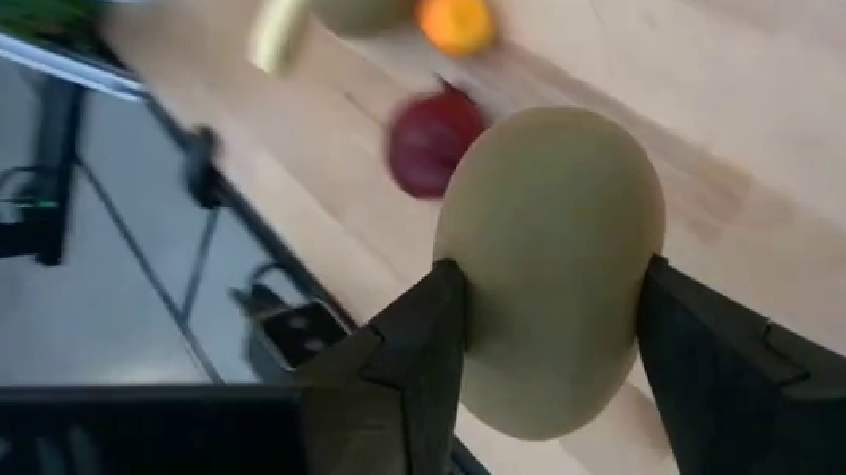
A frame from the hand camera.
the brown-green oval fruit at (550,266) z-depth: 9 centimeters
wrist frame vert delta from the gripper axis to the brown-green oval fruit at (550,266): up: 1 centimeter
